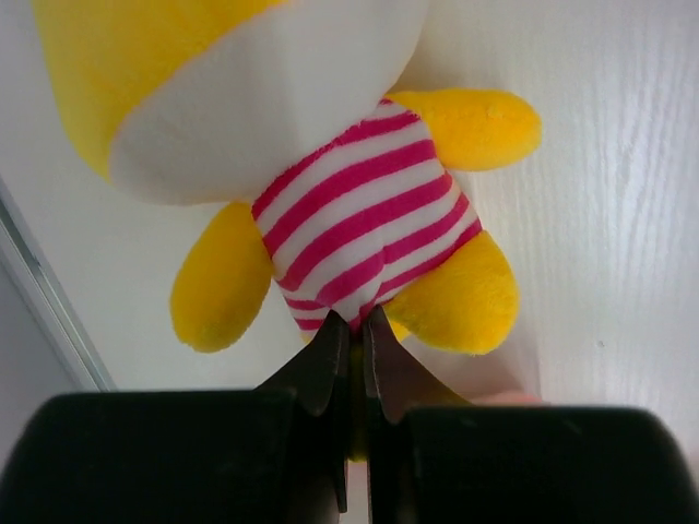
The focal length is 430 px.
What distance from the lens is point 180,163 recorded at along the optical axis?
4.57 inches

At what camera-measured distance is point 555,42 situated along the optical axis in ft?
0.52

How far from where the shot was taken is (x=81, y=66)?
0.10m

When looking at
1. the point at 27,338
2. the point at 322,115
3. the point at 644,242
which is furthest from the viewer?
the point at 27,338

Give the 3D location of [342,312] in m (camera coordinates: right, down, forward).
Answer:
(-0.004, 0.015, 0.127)

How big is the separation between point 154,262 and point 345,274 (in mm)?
132

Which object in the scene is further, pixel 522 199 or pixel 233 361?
pixel 233 361

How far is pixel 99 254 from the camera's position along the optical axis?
8.40 inches

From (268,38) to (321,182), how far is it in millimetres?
39

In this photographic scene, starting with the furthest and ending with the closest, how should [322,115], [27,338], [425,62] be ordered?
[27,338] > [425,62] > [322,115]

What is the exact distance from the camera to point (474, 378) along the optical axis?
225 mm

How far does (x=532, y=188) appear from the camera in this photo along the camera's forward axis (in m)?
0.18

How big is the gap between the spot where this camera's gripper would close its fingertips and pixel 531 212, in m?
0.09

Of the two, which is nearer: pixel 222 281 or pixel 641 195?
pixel 222 281

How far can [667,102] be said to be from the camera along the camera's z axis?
16.4 centimetres

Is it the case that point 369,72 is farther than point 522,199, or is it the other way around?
point 522,199

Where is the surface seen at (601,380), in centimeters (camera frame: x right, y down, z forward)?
(12.8, 6.1, 21.9)

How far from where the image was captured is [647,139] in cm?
17.0

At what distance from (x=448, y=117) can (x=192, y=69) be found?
7.9 centimetres

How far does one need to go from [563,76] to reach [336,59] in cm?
10.0

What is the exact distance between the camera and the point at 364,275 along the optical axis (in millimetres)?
125

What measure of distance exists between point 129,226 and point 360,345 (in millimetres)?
148

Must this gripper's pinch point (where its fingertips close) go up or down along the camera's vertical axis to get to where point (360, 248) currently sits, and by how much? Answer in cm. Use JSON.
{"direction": "up", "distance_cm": 2.3}

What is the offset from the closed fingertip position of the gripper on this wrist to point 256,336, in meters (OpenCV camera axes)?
(-0.053, 0.020, 0.077)

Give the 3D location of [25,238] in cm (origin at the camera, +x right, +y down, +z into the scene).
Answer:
(-17.8, -1.3, 22.8)

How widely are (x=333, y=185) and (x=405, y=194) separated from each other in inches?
0.89

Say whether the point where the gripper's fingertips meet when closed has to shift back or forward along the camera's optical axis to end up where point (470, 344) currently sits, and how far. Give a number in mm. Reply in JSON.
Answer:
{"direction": "back", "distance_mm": 19}
